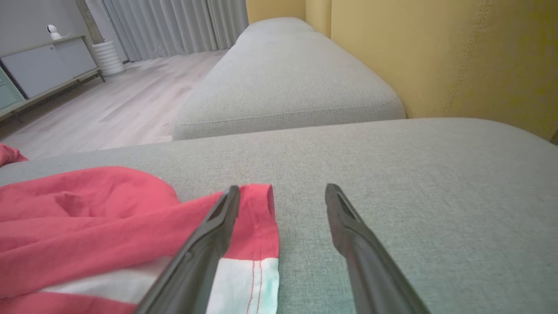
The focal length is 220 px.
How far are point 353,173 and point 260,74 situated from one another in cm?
46.6

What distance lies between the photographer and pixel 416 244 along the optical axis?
154 mm

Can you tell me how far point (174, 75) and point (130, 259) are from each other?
259.1cm

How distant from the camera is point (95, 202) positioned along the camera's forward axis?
0.608 feet

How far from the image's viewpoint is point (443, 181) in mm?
202

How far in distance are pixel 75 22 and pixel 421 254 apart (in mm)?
3695

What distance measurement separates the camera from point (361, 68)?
59.3 centimetres

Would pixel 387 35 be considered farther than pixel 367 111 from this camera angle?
Yes

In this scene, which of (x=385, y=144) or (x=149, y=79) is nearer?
(x=385, y=144)

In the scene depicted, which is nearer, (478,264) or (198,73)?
(478,264)

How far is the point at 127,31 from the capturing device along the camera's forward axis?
118.91 inches

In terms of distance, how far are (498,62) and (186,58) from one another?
3380 millimetres

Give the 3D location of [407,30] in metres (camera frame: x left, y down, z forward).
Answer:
(-0.293, -0.328, 0.476)

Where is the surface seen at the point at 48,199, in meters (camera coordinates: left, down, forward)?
(0.176, 0.019, 0.156)

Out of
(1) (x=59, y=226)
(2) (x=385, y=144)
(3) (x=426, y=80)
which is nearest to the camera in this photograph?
(1) (x=59, y=226)

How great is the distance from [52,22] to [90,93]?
34.52 inches

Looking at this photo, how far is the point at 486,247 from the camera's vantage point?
14.7cm

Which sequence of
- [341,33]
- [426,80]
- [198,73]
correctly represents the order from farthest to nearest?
[198,73] → [341,33] → [426,80]

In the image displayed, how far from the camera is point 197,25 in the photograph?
3.012 meters

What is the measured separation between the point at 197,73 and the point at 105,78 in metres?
1.354

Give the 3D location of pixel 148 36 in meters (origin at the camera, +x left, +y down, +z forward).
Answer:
(1.910, -2.022, 3.065)

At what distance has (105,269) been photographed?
0.113m

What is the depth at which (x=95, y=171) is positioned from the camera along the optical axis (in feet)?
0.682
